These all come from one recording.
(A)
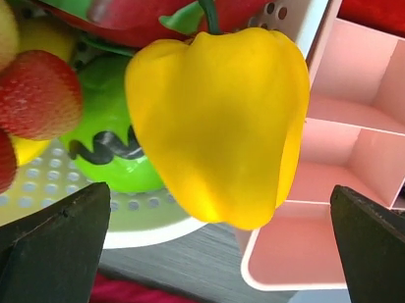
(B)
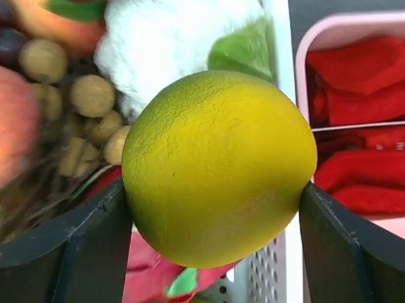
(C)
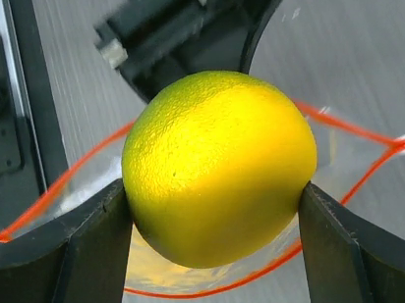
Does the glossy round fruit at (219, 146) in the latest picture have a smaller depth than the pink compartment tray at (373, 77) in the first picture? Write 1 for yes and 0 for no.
1

